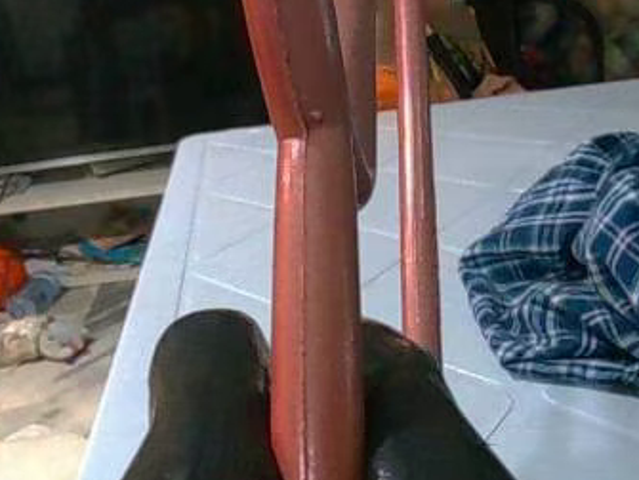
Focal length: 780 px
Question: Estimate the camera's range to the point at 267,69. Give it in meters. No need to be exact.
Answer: 0.08

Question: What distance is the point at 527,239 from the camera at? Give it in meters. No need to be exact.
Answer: 0.38

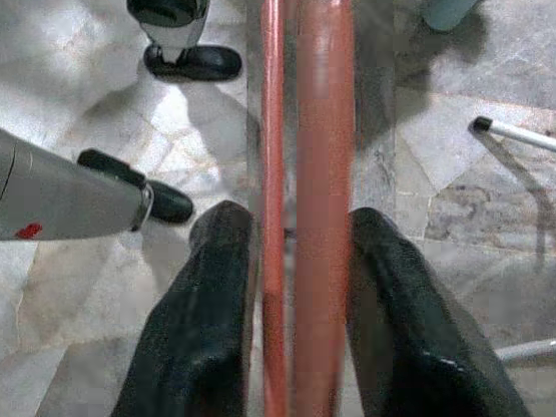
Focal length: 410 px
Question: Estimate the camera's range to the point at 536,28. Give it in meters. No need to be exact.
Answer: 0.85

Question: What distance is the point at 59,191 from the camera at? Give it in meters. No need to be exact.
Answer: 0.32

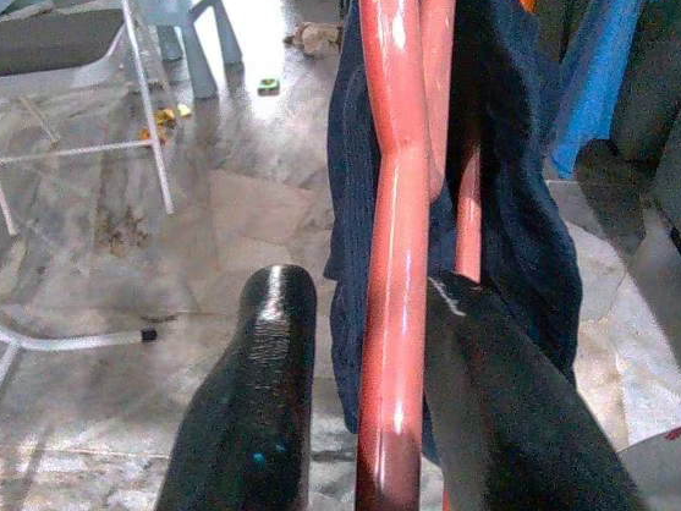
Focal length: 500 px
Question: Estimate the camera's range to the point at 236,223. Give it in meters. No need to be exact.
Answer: 1.22

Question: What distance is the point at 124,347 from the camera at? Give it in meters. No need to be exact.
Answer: 0.99

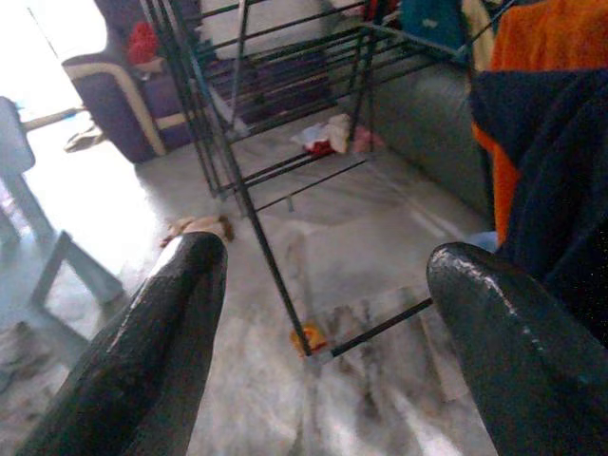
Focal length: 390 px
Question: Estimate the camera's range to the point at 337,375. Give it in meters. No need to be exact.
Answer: 0.86

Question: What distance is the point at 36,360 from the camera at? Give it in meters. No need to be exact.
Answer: 1.01

